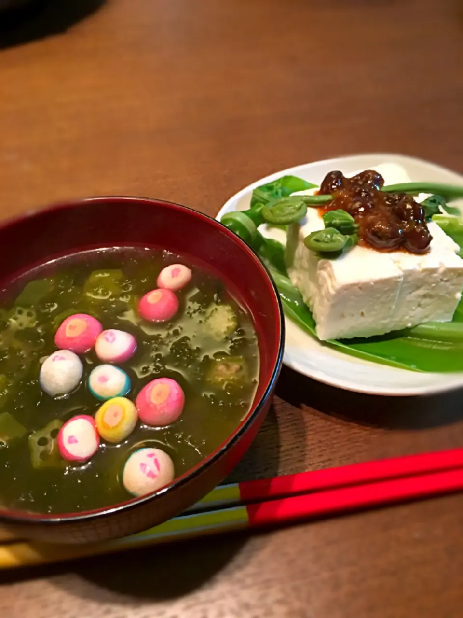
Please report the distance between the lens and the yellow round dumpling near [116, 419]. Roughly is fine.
I'd estimate 0.30 m.

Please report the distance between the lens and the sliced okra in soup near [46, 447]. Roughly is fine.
I'd estimate 0.30 m.

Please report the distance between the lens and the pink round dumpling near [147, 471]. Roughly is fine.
I'd estimate 0.28 m.

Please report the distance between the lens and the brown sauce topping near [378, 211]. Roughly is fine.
I'd estimate 0.39 m.

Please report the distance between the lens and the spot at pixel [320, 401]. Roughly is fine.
I'd estimate 0.36 m.

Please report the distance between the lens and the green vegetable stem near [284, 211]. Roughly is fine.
I'd estimate 0.39 m.

